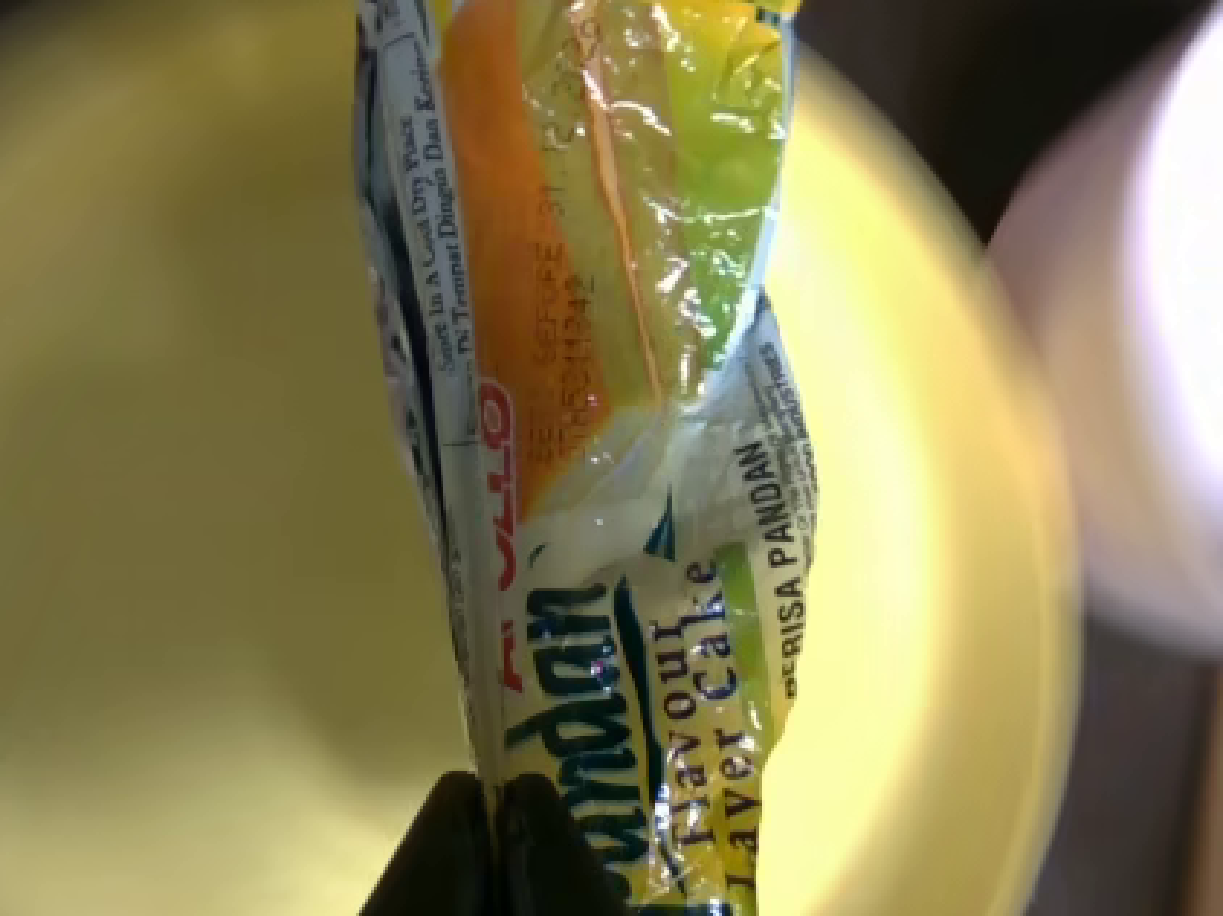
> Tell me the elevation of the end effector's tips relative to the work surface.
4.6 cm
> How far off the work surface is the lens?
14.1 cm
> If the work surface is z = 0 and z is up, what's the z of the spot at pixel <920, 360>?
1.5 cm
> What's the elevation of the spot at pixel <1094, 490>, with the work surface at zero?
2.7 cm
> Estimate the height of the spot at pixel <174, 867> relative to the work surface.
0.0 cm
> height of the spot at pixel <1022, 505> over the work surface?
2.2 cm
